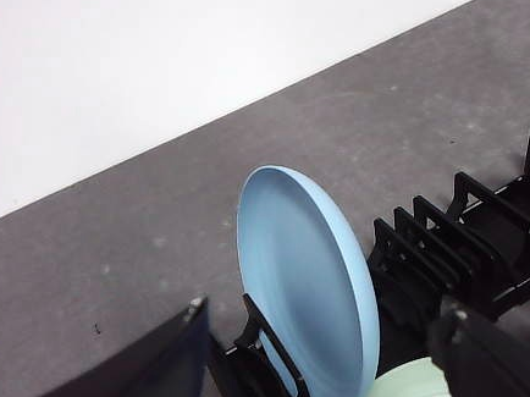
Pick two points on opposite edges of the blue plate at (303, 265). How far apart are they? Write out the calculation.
True size ≈ 19.3 cm
Edges: (252, 173), (368, 390)
Size in pixels = √((368 − 252)² + (390 − 173)²) = 246 px
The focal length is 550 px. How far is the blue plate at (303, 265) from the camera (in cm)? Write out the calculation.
Distance from the camera = focal length × true size / size in pixels = 550 × 19.3 / 246 = 43.2 cm
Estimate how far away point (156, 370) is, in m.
0.101
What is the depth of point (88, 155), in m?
0.785
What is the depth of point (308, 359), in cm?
46.5
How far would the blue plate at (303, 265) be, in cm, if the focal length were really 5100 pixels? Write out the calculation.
Distance from the camera = focal length × true size / size in pixels = 5100 × 19.3 / 246 = 400.1 cm
